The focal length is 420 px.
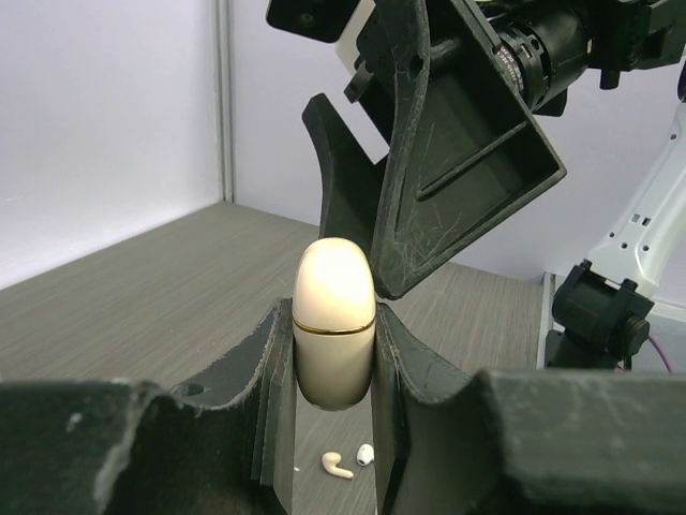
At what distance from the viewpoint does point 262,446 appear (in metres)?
0.07

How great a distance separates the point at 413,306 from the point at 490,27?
518 mm

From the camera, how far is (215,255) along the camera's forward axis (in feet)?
2.41

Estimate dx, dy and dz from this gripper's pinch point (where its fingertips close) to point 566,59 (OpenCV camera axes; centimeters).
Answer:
(12.0, -12.4, 7.0)

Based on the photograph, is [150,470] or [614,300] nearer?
[150,470]

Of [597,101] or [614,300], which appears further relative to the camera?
[597,101]

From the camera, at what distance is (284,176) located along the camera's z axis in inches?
36.74

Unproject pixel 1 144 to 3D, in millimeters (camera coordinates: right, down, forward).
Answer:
(-469, -158, 570)

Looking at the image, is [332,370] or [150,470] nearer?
[150,470]

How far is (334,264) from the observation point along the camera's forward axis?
0.11 metres

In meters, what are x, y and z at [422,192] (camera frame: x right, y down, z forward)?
(0.027, -0.023, 0.144)

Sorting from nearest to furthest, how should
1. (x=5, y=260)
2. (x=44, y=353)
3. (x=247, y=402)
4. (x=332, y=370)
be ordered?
(x=247, y=402) < (x=332, y=370) < (x=44, y=353) < (x=5, y=260)

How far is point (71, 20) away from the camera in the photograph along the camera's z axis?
608mm

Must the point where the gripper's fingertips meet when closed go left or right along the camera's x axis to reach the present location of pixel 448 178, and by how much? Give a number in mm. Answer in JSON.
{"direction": "right", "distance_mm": 40}

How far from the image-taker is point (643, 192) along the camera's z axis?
42.3cm

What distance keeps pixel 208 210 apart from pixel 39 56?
1.324 ft

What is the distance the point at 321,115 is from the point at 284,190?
730 mm

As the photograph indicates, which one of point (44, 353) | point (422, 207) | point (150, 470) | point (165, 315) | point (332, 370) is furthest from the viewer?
point (165, 315)

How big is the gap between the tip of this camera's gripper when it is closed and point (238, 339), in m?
0.41

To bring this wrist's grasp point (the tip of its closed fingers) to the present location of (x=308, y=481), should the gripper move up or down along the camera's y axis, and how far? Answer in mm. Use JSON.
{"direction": "down", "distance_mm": 175}

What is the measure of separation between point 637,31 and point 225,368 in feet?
0.88

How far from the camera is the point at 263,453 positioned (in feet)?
0.23

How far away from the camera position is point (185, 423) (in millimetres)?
43

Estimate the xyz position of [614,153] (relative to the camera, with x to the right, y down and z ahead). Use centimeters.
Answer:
(43.2, -16.9, 66.4)

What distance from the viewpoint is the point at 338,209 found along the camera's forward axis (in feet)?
0.72

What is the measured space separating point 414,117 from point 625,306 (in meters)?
0.38

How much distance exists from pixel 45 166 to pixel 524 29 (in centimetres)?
68.7
